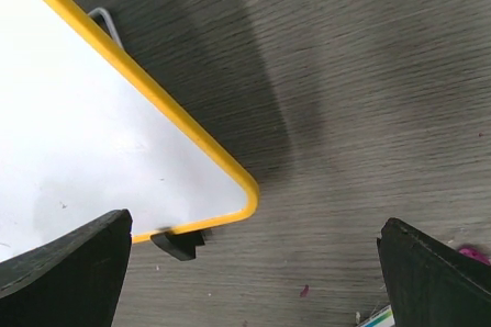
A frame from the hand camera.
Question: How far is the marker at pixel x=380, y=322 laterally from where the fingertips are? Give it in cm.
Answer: 6.9 centimetres right.

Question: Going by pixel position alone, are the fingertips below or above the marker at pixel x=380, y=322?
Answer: Above.

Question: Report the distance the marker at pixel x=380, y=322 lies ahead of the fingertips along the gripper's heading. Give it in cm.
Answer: 0.7 centimetres.

